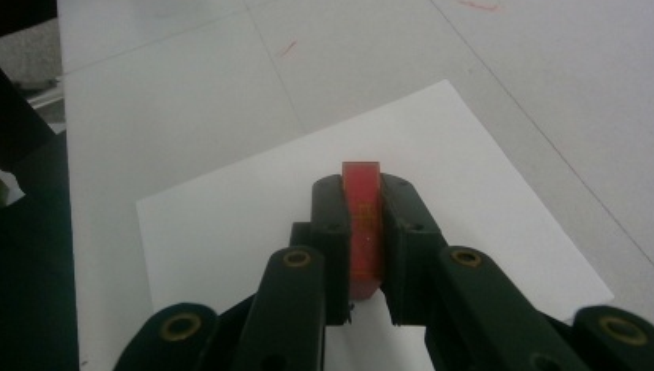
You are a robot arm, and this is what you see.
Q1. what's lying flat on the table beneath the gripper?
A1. a sheet of white paper

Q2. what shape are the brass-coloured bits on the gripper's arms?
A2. round, like little rings

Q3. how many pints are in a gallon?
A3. 8 pints

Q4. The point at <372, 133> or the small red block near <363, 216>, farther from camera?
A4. point at <372, 133>

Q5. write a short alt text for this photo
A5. robot gripper holding a red block over white paper

